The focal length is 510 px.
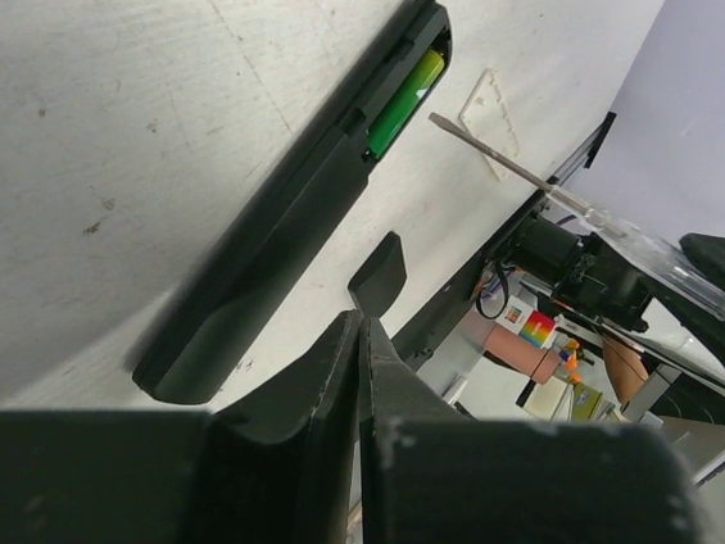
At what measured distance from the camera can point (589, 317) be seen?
1.640ft

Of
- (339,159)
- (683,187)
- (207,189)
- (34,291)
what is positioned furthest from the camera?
(683,187)

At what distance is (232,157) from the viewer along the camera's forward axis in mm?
134

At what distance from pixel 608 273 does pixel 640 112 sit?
339mm

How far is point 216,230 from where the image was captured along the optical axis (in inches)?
5.70

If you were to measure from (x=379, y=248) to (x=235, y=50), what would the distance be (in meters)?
0.15

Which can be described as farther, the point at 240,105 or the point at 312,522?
the point at 240,105

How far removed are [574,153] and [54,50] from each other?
0.64 meters

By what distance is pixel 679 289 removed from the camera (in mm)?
182

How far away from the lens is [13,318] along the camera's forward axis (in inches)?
4.20

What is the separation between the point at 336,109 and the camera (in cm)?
15.4

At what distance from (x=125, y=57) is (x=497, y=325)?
2.989ft

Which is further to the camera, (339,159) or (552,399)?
(552,399)

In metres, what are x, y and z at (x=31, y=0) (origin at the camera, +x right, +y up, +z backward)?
(-0.052, 0.042, -0.079)

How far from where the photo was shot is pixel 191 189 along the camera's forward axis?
0.422 feet

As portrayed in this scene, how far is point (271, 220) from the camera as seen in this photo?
14.7cm

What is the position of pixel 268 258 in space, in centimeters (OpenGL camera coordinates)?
(-2.8, 0.4, -15.2)

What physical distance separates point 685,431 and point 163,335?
36.88 inches

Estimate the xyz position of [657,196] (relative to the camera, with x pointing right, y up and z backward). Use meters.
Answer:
(0.441, 0.112, -0.734)

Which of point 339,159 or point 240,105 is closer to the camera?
point 240,105

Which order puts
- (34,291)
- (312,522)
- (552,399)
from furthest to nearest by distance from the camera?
(552,399)
(34,291)
(312,522)

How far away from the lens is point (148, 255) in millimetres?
128

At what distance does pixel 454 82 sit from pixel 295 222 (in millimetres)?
117
